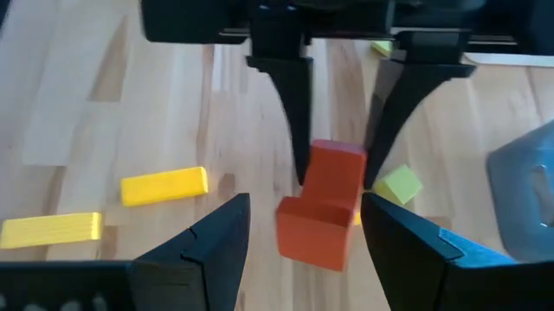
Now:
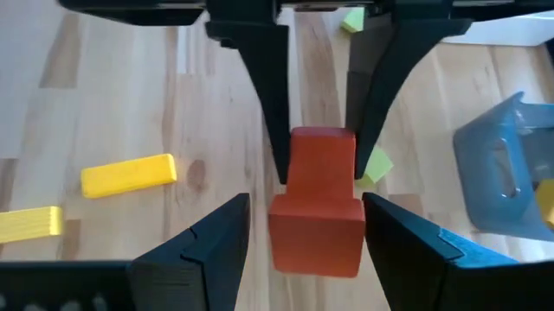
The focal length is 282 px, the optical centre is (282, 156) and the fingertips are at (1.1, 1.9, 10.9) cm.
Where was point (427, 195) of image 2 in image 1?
[458, 219]
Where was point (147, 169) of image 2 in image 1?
[181, 181]
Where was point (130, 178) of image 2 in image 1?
[165, 188]
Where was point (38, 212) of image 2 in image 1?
[81, 217]
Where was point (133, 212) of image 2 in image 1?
[166, 220]
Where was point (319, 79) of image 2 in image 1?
[349, 96]
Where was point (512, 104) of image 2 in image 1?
[552, 129]
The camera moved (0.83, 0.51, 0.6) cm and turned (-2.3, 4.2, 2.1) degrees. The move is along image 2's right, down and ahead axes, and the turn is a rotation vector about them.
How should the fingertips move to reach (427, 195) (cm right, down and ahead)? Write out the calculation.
Match in image 1: (458, 219)
Lens distortion: small
Without the rotation = (458, 219) rotated by (2.3, -4.2, -2.1) degrees = (431, 199)
Disparity in x = 431 - 427 = 4 px, too small to triangulate
Depth by eye ~ 31.0 cm
Right of the camera = (x - centre x) * depth / focal length = (427 - 282) * 31.0 / 282 = 15.9 cm
Down from the camera = (y - centre y) * depth / focal length = (195 - 156) * 31.0 / 282 = 4.3 cm
From the fingertips = (right, down, depth) - fingertips = (15.9, 4.3, 31.0) - (1.1, 1.9, 10.9) = (14.8, 2.4, 20.1) cm
Between the fingers? no
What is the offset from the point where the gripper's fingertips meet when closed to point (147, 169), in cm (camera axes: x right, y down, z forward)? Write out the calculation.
Match in image 1: (181, 181)
Lens distortion: small, but the point shifts too little to triangulate reliably
Depth by eye ~ 25.3 cm
Right of the camera = (x - centre x) * depth / focal length = (147 - 282) * 25.3 / 282 = -12.1 cm
Down from the camera = (y - centre y) * depth / focal length = (169 - 156) * 25.3 / 282 = 1.2 cm
From the fingertips = (right, down, depth) - fingertips = (-12.1, 1.2, 25.3) - (1.1, 1.9, 10.9) = (-13.2, -0.7, 14.4) cm
Between the fingers? no
